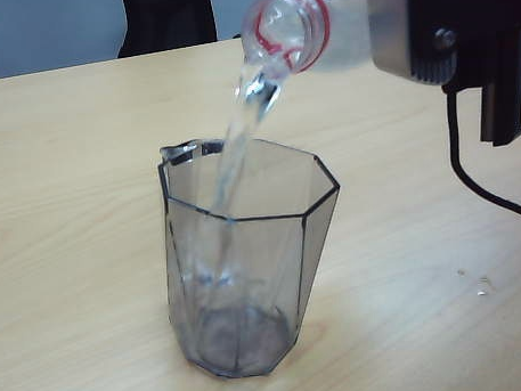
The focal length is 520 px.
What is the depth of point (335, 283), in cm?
33.4
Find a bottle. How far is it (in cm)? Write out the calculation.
Location: (293, 33)
Edge pixels: (242, 36), (368, 36)
Span in the image = 368 - 242 = 126 px
Physical span ~ 5.0 cm
Distance = focal length * physical span / span in the image = 520 * 5.0 / 126 = 20.6 cm
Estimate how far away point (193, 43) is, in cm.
139.3
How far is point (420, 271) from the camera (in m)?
0.344
